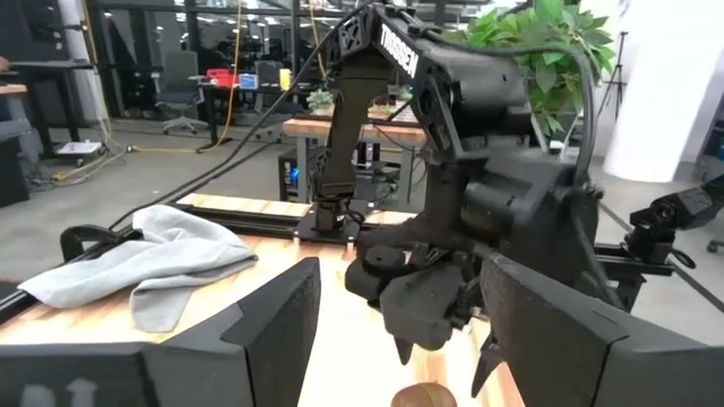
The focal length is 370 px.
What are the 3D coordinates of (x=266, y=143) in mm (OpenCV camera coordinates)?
(-1289, -835, 4751)

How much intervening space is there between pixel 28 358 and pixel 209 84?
516.3 cm

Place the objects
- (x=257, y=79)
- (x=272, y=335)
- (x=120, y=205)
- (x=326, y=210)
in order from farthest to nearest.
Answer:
1. (x=257, y=79)
2. (x=120, y=205)
3. (x=326, y=210)
4. (x=272, y=335)

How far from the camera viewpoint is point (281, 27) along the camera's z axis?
4.58 m

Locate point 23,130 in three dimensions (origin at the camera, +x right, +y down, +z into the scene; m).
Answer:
(-2.906, -0.651, 3.076)

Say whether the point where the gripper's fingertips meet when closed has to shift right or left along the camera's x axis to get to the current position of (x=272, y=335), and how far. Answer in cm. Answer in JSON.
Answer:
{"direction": "left", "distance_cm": 2.7}

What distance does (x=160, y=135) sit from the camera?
205.68 inches

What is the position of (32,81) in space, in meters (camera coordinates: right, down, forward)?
(-3.150, -1.184, 3.427)

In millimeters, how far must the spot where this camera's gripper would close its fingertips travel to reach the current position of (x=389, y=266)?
196

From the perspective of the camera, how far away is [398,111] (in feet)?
6.97

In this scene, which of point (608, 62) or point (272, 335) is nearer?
point (272, 335)

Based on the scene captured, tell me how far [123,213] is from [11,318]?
9.054 ft

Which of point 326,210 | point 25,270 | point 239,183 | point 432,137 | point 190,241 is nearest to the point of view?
point 432,137

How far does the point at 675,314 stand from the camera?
2.01 metres

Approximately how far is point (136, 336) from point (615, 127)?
4.94 meters

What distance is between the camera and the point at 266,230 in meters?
0.75

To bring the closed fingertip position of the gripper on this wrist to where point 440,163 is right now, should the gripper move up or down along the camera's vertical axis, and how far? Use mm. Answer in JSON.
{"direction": "up", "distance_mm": 52}

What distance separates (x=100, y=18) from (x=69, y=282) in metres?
5.59

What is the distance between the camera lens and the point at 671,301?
2.13 metres

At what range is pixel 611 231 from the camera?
2.92 metres

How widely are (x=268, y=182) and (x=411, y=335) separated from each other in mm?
3395

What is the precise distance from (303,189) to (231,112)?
307.2 centimetres

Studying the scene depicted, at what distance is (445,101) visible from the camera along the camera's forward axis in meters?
0.26

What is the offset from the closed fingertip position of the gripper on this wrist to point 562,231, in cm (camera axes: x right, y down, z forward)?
(10.2, -0.5, 9.8)

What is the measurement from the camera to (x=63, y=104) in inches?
157.40

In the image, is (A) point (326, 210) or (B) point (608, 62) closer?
(B) point (608, 62)
